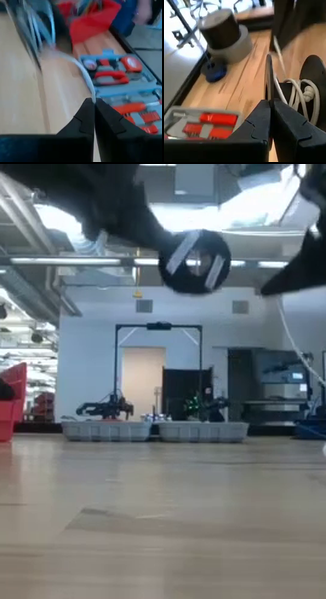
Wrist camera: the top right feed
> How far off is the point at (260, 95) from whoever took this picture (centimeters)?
38.9 centimeters
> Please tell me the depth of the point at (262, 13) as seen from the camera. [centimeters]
62.6 centimeters
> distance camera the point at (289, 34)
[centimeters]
21.2 centimeters
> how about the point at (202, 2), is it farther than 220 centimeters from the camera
yes
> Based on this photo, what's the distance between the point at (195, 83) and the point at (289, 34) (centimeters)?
36.3 centimeters
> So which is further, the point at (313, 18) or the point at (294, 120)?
the point at (313, 18)
